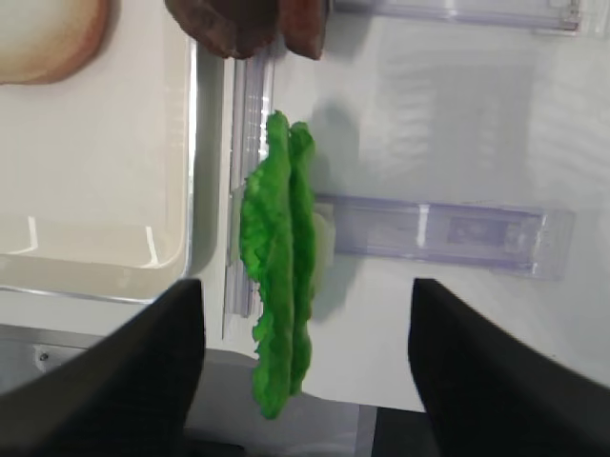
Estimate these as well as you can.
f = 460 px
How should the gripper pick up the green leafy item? Grip gently across its narrow middle.
Less than 30 cm from the camera: is that where the lettuce at x=280, y=258 is? Answer yes or no. Yes
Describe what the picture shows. Seen from above between two dark, blurry gripper fingers, a long, bright green leafy item lies across the edges of pale plastic trays, with reddish-brown items and a rounded tan item near the top.
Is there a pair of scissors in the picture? No, there are no scissors in view.
